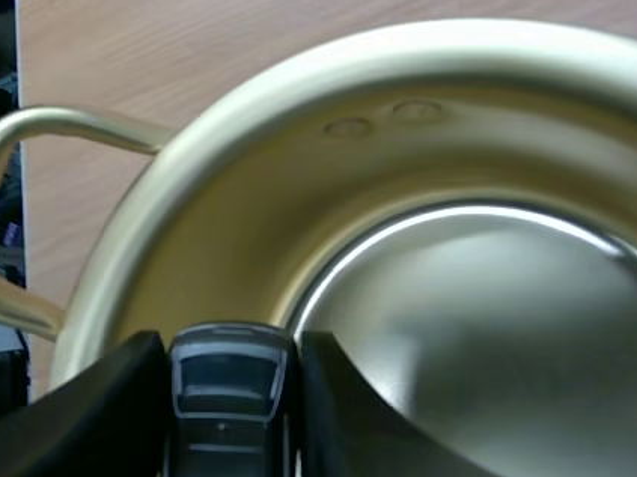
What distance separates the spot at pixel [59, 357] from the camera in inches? 5.3 inches, roughly.
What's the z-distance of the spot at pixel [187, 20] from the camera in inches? It's about 8.2 inches away.
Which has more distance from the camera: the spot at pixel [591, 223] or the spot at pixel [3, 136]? I think the spot at pixel [591, 223].
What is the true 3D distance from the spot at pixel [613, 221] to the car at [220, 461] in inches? Approximately 4.0 inches.
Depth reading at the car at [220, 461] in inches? About 4.0 inches.
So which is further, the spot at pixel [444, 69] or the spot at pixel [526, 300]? The spot at pixel [526, 300], it's more distant.
